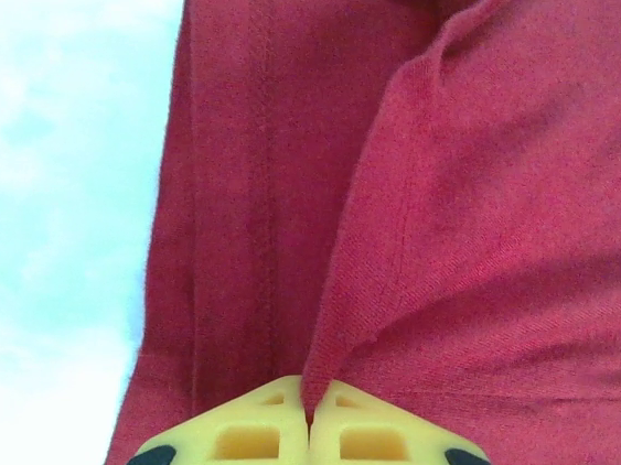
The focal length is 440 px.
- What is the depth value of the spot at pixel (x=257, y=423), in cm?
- 7.1 centimeters.
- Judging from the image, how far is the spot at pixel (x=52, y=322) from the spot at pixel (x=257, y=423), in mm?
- 85 millimeters.
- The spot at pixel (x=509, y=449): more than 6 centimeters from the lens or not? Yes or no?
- Yes.
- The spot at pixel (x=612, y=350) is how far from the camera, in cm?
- 14.7 centimeters.
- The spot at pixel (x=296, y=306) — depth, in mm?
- 128 millimeters.
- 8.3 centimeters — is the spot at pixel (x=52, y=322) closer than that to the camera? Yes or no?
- No.
